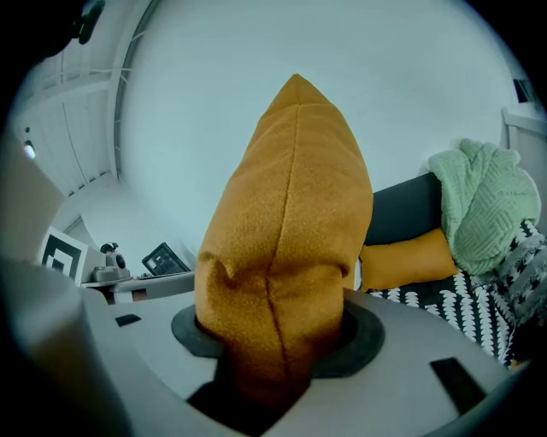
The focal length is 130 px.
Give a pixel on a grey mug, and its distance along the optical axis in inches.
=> I don't see the grey mug anywhere in the frame.
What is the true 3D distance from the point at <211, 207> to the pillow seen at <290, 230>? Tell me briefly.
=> Roughly 35.8 in.
